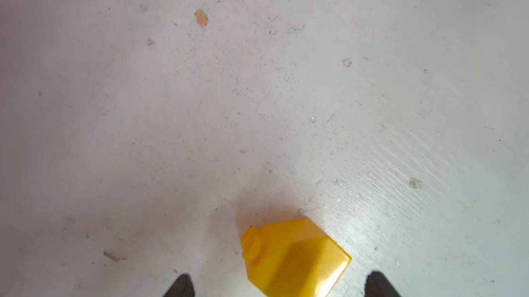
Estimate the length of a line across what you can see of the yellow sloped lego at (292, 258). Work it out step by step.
True size ≈ 3.1 cm
Opposite edges: (262, 292), (320, 229)
Apparent size = √((320 − 262)² + (292 − 229)²) = 86 px
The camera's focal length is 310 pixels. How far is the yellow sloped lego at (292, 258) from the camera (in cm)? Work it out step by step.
Distance from the camera = focal length × true size ÷ apparent size = 310 × 3.1 ÷ 86 = 11.2 cm
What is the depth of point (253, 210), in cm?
14.4
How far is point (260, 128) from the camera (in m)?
0.147
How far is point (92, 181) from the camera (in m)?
0.132
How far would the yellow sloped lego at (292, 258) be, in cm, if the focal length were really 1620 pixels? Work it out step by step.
Distance from the camera = focal length × true size ÷ apparent size = 1620 × 3.1 ÷ 86 = 58.4 cm
